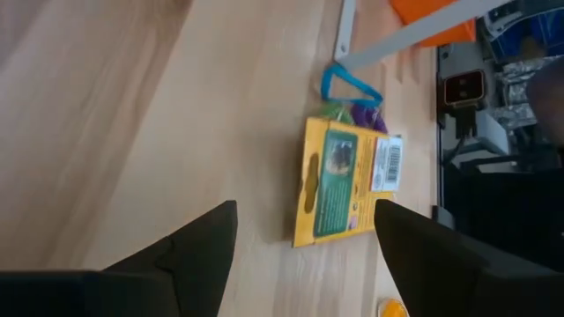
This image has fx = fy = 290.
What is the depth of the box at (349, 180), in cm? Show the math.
Real span ≈ 7.2 cm
Edges: (343, 237), (355, 126)
Span in pixels = √((355 − 343)² + (237 − 126)²) = 112 px
Depth = focal length × real span ÷ span in pixels = 290 × 7.2 ÷ 112 = 18.6 cm
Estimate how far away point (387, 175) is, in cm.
21.6
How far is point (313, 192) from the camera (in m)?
0.158
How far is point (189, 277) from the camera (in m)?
0.064
